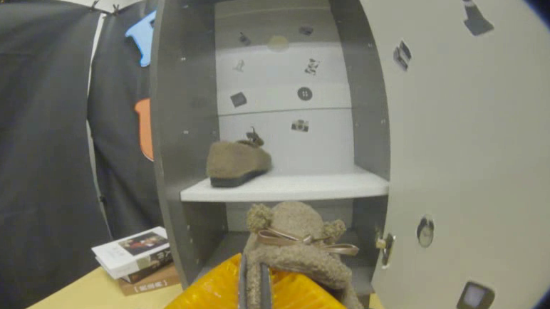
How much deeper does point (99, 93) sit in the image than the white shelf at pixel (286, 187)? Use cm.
39.8 centimeters.

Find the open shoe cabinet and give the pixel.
(187, 119)

